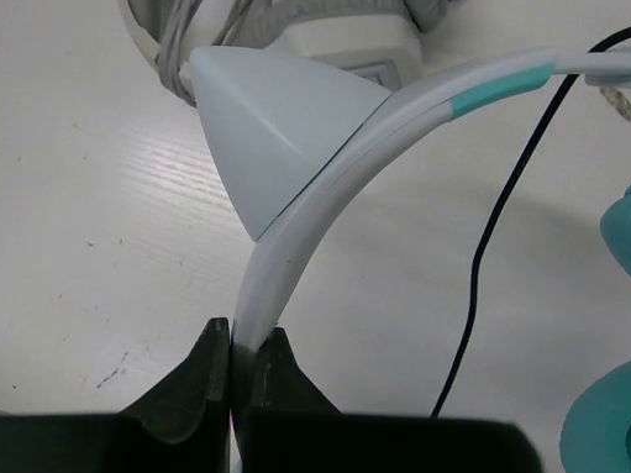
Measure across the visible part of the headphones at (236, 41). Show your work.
Real size ≈ 17.3 cm
Endpoints: (135, 41), (419, 41)
Size in the image = 419 - 135 = 284 px
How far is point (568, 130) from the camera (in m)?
0.333
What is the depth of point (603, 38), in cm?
32.6
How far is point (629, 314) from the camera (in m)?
0.336
